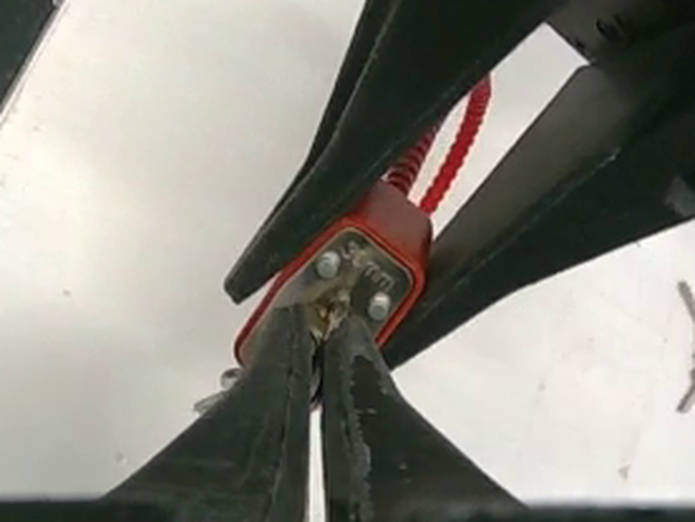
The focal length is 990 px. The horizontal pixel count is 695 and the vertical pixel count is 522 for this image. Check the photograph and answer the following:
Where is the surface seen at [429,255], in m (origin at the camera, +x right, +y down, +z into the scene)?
(0.014, -0.001, 0.167)

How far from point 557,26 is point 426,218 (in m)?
0.047

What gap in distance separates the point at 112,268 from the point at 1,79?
61 mm

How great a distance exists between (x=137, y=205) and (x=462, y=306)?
5.20 inches

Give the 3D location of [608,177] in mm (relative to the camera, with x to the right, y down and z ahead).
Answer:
(36, -11, 136)

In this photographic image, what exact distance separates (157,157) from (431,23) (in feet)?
0.498

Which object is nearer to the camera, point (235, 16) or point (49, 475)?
point (49, 475)

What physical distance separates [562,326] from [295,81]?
125 mm

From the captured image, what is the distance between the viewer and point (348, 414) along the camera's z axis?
10.2 cm

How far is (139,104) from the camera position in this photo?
26.9cm

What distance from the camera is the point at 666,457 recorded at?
358 mm

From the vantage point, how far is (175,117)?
274mm

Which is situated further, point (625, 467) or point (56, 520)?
point (625, 467)

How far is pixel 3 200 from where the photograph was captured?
24.8 centimetres

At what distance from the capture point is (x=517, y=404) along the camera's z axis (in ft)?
1.068

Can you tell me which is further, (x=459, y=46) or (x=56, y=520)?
(x=459, y=46)

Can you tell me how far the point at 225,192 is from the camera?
27.9 centimetres

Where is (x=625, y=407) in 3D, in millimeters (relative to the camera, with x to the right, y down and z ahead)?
(97, 51, 350)

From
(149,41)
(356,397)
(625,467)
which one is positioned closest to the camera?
(356,397)

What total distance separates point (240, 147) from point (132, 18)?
4.7 cm

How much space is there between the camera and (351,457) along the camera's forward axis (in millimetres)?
91

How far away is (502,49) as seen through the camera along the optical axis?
0.130m

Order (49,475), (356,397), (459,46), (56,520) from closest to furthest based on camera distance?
1. (56,520)
2. (356,397)
3. (459,46)
4. (49,475)
